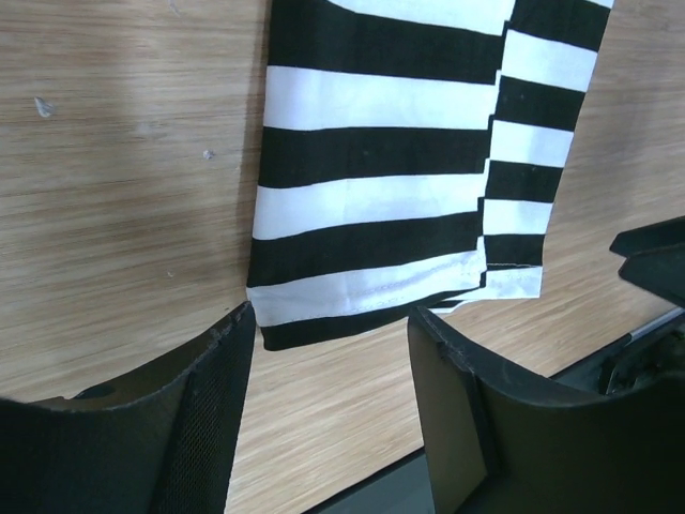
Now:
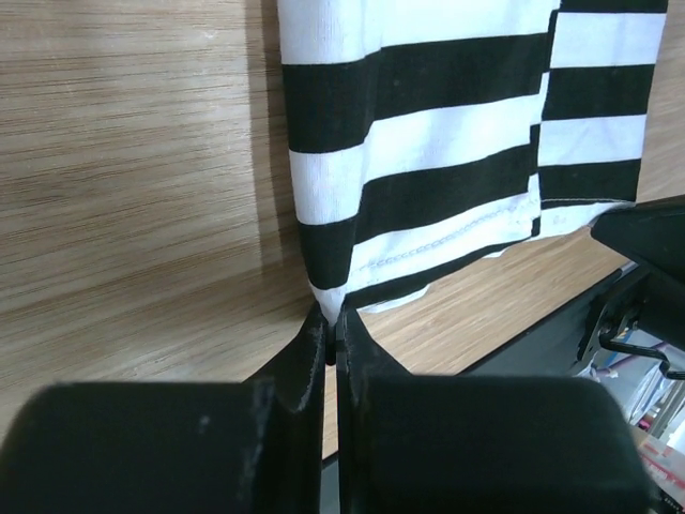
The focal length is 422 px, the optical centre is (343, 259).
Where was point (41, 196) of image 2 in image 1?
[201, 279]
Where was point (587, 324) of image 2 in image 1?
[600, 385]
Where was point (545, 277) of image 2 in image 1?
[548, 339]
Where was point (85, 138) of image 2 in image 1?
[227, 246]
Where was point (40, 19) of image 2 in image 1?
[216, 190]
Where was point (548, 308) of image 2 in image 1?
[556, 367]
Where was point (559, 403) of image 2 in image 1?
on the gripper
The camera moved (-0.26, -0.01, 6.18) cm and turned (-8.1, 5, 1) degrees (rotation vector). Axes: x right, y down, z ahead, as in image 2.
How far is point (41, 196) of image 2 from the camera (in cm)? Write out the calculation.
Match in image 1: (201, 279)
Lens distortion: small
Corrected for the turn = (201, 279) rotated by (8.1, -5, -1) degrees = (158, 222)
Parallax in x = 158 - 41 = 117 px
Pixels from centre = 158 - 343 = -185 px
Depth = (focal length × move right - pixels from centre × move ahead) / parallax = (422 × (-0.26) - (-185) × 6.18) / 117 = (-109.72 - (-1143.3)) / 117 = 1033.58 / 117 = 8.8 cm
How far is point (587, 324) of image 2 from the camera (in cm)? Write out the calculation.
Match in image 1: (600, 385)
Lens distortion: small
Corrected for the turn = (600, 385) rotated by (8.1, -5, -1) degrees = (547, 314)
Parallax in x = 547 - 587 = -40 px
Pixels from centre = 547 - 343 = 204 px
Depth = (focal length × move right - pixels from centre × move ahead) / parallax = (422 × (-0.26) - 204 × 6.18) / (-40) = (-109.72 - 1260.72) / (-40) = -1370.44 / (-40) = 34.3 cm
